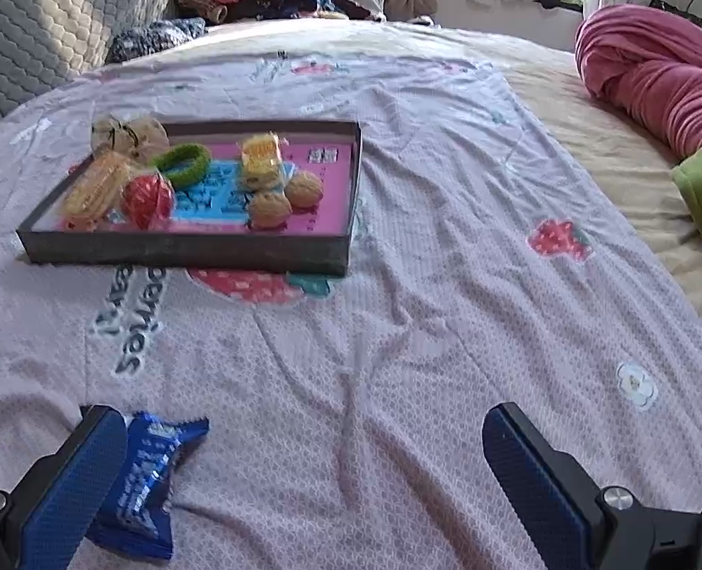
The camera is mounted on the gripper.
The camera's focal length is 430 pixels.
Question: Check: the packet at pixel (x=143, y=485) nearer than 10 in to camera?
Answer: yes

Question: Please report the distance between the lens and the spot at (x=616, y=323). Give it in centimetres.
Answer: 26.5

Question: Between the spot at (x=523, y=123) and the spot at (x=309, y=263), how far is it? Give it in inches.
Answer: 17.1

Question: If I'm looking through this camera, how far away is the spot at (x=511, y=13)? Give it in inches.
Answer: 88.9

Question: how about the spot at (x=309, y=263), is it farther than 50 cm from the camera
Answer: no

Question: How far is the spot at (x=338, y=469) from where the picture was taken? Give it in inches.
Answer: 7.4

